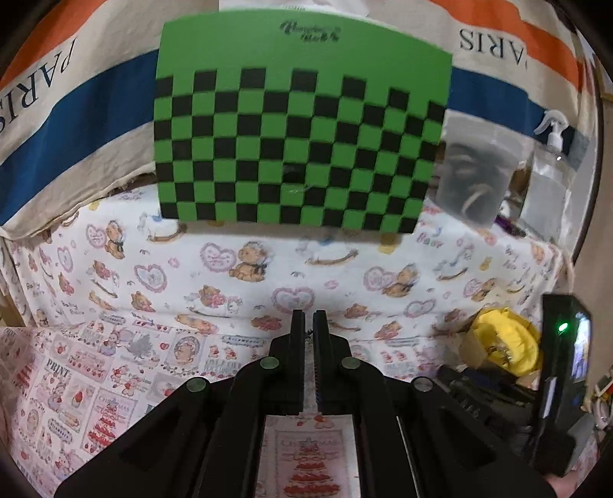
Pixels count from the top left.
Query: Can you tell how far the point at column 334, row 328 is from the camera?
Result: Approx. 22.8 centimeters.
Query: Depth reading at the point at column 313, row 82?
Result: Approx. 9.8 centimeters.
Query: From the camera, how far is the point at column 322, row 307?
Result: Approx. 20.8 centimeters.
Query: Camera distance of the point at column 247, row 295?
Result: Approx. 19.6 centimeters.
